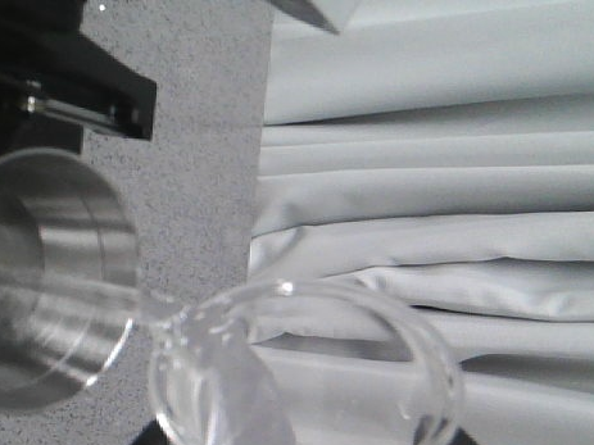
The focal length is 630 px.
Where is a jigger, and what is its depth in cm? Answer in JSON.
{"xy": [39, 212], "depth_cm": 12.0}
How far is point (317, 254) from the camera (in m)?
0.61
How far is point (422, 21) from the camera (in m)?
0.60
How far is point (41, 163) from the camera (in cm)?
10.5
